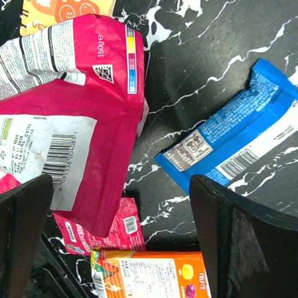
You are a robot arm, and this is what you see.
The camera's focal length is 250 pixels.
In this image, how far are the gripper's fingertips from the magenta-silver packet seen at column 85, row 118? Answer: The gap is 0.050 metres.
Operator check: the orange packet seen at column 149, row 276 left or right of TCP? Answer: Right, judging by the image.
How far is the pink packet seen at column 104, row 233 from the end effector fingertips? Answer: Close to 0.033 metres.
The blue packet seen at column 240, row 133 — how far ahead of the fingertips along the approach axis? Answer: Still 0.048 metres.
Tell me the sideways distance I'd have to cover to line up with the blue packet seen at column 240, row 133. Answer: Just about 0.091 metres to the right.
